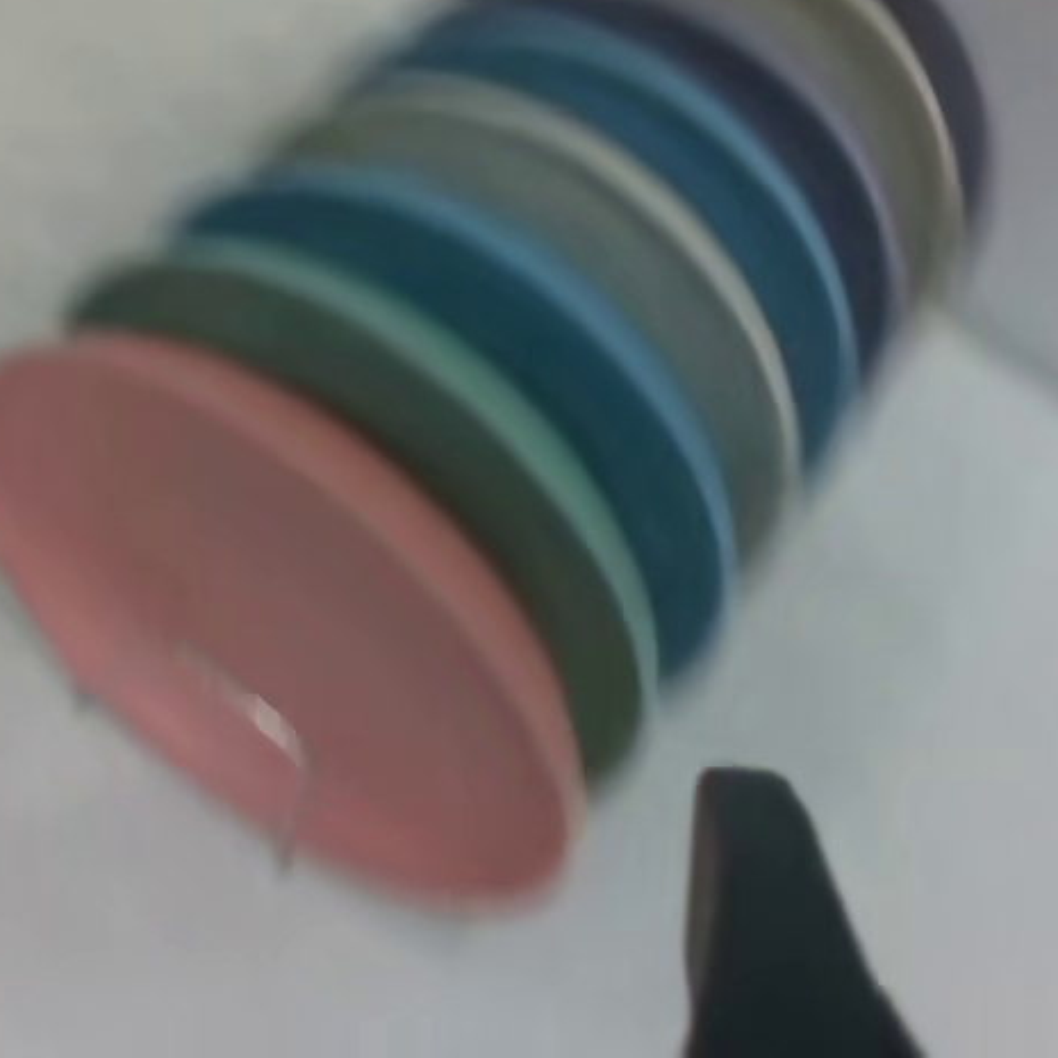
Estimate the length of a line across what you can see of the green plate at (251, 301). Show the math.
Real span ~ 15.3 cm
Opposite edges: (173, 252), (656, 671)
Span in pixels = sqrt((656 - 173)**2 + (671 - 252)**2) = 639 px
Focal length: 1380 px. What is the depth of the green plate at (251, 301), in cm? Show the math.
Depth = focal length * real span / span in pixels = 1380 * 15.3 / 639 = 33.0 cm
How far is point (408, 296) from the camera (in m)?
0.312
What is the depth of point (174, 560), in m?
0.398
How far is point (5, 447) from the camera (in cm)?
38.6
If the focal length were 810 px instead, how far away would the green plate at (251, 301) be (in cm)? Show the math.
Depth = focal length * real span / span in pixels = 810 * 15.3 / 639 = 19.4 cm
